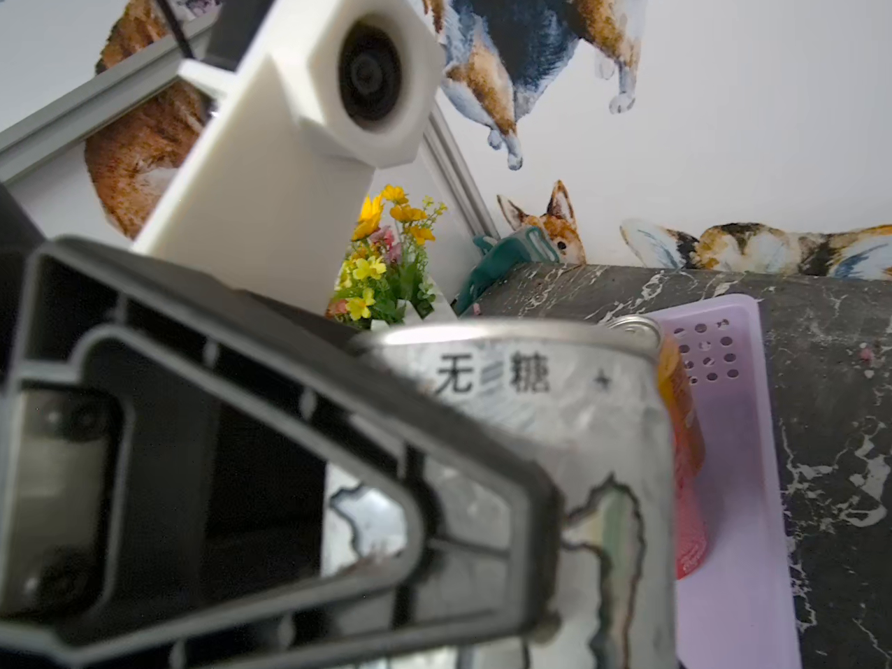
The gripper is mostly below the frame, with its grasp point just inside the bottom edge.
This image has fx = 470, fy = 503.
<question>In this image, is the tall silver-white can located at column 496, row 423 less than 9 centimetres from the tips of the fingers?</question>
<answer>Yes.</answer>
